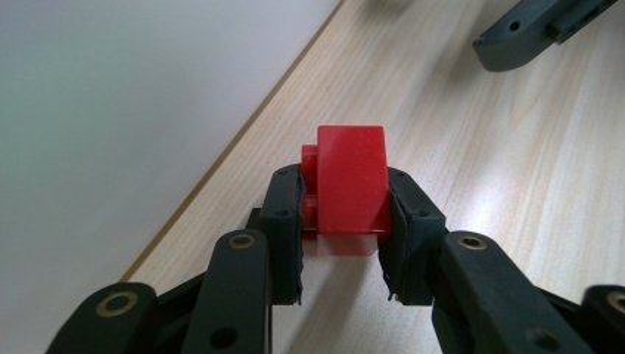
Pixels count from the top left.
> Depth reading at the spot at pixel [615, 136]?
14.4 centimeters
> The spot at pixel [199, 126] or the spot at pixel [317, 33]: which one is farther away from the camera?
the spot at pixel [317, 33]
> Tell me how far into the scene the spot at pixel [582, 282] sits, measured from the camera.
11.7 centimeters
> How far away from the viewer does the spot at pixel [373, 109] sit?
14.2 centimeters
